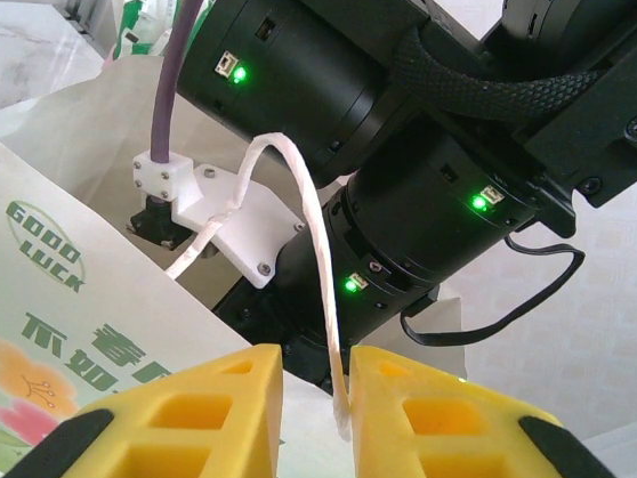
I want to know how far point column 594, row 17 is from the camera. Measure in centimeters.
~10.2 cm.
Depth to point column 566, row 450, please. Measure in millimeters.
~56 mm.
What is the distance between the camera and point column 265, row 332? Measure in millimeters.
~182 mm.
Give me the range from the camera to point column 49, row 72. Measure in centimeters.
~53.7 cm.
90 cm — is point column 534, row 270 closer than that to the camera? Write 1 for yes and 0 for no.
1
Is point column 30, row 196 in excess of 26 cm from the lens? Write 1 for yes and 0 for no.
0
